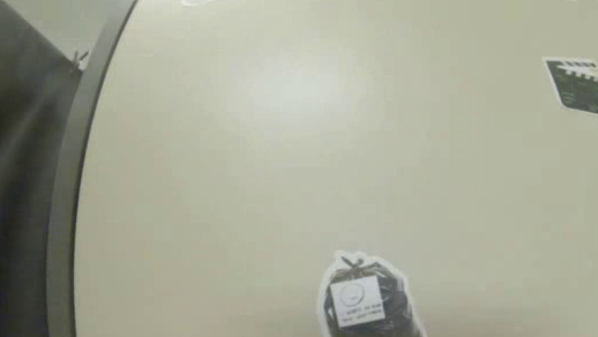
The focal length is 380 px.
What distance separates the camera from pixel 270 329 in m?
0.139

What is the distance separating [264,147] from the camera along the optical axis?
6.92 inches

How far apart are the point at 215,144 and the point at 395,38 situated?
11.4 cm

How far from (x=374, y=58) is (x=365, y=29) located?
0.027m

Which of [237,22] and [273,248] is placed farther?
[237,22]

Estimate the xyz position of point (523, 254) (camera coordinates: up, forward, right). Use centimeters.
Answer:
(-3.5, 13.2, 9.2)

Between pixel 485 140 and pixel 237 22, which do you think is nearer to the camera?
pixel 485 140

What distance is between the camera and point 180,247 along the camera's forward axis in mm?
163

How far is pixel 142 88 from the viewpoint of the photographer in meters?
0.213

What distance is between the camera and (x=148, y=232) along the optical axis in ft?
0.558

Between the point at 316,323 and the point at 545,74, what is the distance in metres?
0.185

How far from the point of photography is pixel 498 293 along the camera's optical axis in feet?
0.419

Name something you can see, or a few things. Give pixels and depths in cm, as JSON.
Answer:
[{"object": "cream shoe cabinet door", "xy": [389, 159], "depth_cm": 16.1}, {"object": "black bag sticker", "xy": [368, 311], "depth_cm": 13.5}, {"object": "dark label", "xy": [581, 87], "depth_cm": 16.2}]

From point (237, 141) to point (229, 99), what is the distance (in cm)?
3.0

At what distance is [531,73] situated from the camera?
170 mm

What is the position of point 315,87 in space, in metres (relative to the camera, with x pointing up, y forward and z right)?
(0.047, 0.185, 0.007)

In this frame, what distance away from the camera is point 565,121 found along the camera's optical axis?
155mm

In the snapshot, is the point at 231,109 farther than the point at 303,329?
Yes
